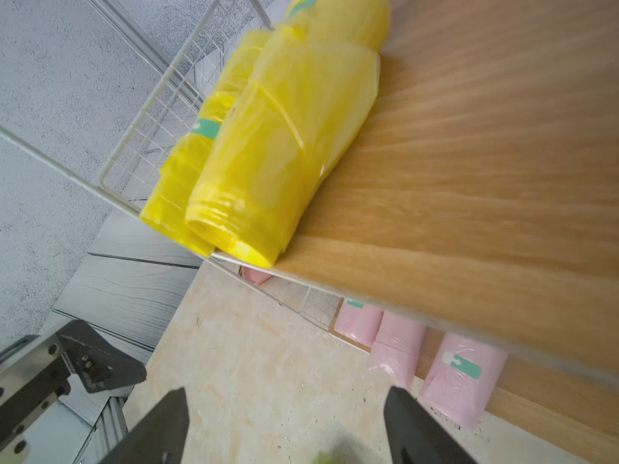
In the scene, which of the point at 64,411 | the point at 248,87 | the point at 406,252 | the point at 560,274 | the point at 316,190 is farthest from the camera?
the point at 64,411

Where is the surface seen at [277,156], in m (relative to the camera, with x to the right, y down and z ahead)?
(-0.013, -0.027, 0.103)

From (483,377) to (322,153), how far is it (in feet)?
0.727

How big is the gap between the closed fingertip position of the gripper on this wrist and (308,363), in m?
0.295

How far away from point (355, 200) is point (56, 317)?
2.287 feet

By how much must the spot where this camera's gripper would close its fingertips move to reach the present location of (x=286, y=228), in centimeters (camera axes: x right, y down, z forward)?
(-0.3, -5.7, 2.1)

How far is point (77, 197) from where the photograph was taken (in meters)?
0.503

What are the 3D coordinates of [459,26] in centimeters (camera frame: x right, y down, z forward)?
(6.8, -8.8, 13.2)

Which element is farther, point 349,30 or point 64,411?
point 64,411

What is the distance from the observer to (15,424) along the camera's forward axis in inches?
6.19

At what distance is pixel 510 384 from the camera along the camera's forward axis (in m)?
0.239

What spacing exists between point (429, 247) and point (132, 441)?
97 millimetres

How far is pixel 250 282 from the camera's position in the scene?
493 mm

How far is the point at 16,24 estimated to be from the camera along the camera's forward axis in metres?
0.424

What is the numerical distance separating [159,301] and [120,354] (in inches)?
20.01

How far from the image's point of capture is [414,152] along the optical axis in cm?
11.0

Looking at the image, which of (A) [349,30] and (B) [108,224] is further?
(B) [108,224]

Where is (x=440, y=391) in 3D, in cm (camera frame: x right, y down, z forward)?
(11.1, 12.7, 22.6)

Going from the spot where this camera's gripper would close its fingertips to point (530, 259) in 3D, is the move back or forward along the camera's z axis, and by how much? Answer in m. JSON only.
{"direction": "back", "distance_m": 0.021}

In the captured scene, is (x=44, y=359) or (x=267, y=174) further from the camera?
(x=44, y=359)

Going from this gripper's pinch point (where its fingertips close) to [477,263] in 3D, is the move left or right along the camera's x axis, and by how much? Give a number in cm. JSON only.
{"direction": "right", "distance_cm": 5.4}

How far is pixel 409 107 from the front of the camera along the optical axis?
12.5 centimetres

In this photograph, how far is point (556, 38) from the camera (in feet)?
0.324

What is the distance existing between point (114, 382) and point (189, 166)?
190 millimetres

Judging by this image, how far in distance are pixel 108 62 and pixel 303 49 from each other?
63.5 cm

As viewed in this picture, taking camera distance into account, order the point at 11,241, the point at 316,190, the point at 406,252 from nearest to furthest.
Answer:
the point at 406,252 → the point at 316,190 → the point at 11,241

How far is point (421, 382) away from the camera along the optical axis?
0.282m
